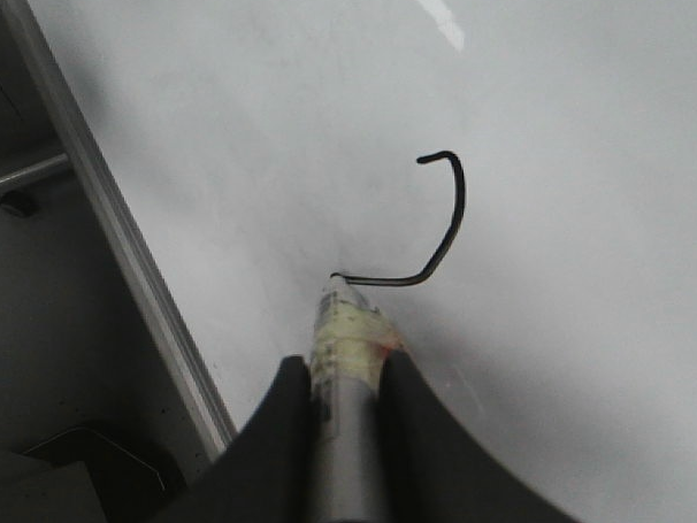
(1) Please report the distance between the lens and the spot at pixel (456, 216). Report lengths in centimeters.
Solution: about 17 centimeters
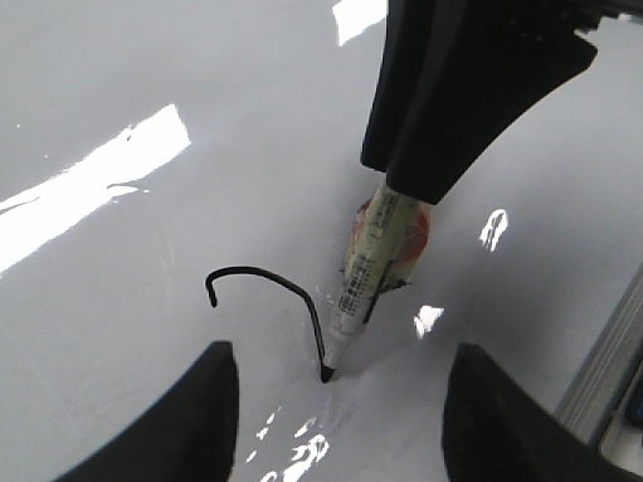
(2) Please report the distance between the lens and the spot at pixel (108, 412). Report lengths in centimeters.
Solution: about 21 centimeters
